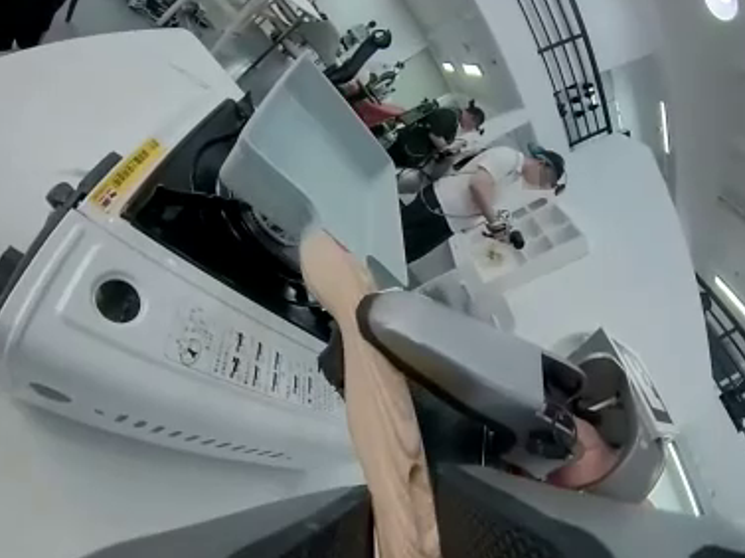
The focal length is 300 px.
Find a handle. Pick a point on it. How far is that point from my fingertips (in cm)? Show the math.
Where the fingertips would meet: at (428, 460), depth ≈ 11.0 cm
Handle: at (382, 424), depth ≈ 10.4 cm
Forward = object depth - fingertip depth = 10.4 - 11.0 = -0.6 cm
Right of the fingertips ≈ -1.7 cm
Down from the fingertips ≈ -1.7 cm
Total distance = √(forward² + right² + down²) = √((-0.6)² + (-1.7)² + (-1.7)²) = 2.5 cm
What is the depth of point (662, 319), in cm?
197.0
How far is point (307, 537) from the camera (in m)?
0.06
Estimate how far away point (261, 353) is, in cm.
18.9
